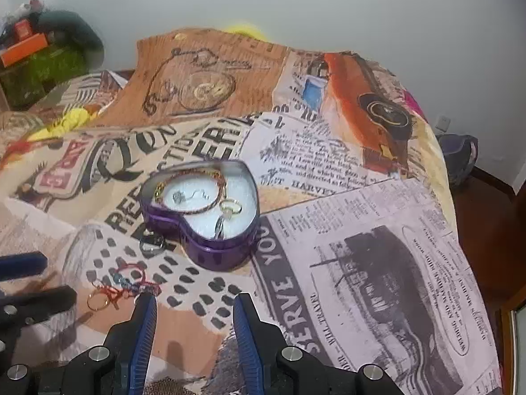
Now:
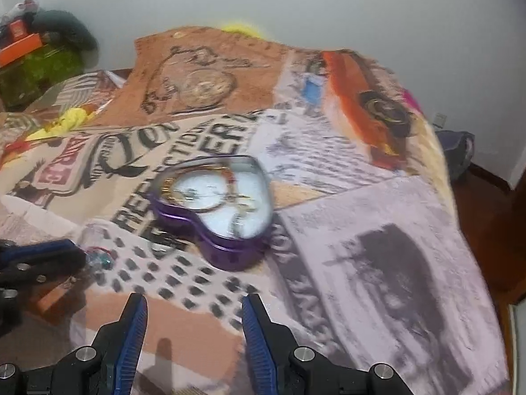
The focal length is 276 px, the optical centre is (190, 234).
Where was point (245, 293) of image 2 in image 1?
[230, 292]
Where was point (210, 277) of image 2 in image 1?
[195, 276]
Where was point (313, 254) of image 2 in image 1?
[299, 256]
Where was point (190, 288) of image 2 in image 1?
[175, 287]
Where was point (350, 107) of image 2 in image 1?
[350, 109]
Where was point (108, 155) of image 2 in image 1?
[107, 159]
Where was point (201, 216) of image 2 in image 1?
[187, 218]
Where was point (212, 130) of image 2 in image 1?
[207, 134]
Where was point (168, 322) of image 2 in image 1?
hidden
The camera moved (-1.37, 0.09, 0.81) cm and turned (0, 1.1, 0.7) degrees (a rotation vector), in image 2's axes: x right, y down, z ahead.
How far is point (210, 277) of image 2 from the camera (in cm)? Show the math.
Same point in image 1: (195, 276)
Lens distortion: small
With the camera's turn undone = (195, 276) rotated by (0, -1.1, -0.7) degrees = (190, 276)
Parallax in x = 190 - 210 = -20 px
Pixels from centre = 190 - 190 = 0 px
Depth = (focal length × move right - pixels from centre × move ahead) / parallax = (276 × (-1.37) - 0 × 0.81) / (-20) = (-378.12 - 0) / (-20) = -378.12 / (-20) = 18.9 cm
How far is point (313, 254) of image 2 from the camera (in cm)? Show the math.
Same point in image 1: (299, 256)
Lens distortion: too large to triangulate
Estimated depth ≈ 20.0 cm
